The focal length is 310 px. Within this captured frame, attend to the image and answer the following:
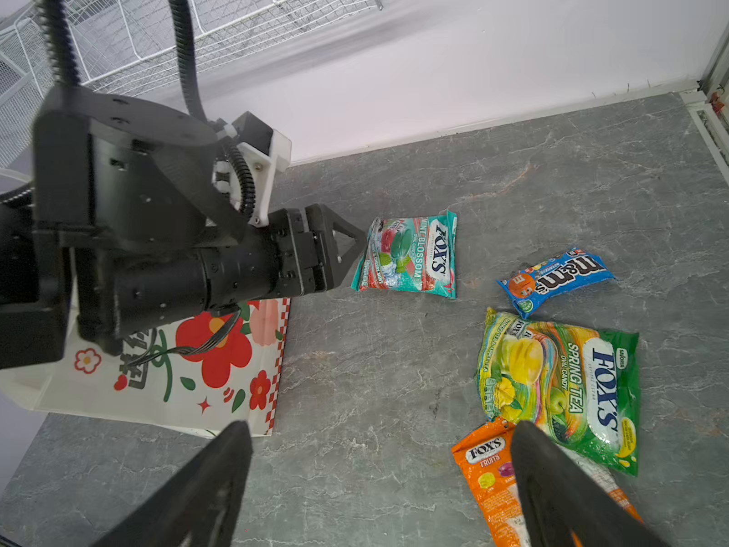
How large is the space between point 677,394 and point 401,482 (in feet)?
0.962

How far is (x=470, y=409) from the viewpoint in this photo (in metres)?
0.353

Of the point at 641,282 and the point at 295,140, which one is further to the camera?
the point at 295,140

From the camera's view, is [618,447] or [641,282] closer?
[618,447]

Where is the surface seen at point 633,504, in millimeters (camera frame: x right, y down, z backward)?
(243, 195, -269)

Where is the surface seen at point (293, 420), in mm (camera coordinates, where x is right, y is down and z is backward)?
(-95, 187, -429)

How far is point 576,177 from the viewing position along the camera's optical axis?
436 mm

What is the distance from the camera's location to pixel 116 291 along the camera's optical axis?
17.3 centimetres

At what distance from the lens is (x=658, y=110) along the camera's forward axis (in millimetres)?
435

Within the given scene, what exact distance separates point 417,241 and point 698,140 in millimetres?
407

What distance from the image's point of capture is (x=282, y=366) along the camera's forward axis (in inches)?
18.71

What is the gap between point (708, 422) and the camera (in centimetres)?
27.3

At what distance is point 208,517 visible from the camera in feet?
0.278

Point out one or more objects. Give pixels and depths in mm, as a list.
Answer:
- small blue chocolate packet [553,276]: 357 mm
- orange packet [487,477]: 299 mm

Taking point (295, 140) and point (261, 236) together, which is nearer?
point (261, 236)

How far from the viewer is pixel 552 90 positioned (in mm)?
515

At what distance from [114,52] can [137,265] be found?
67.3cm

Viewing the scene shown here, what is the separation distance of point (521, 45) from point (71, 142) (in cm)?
58.0
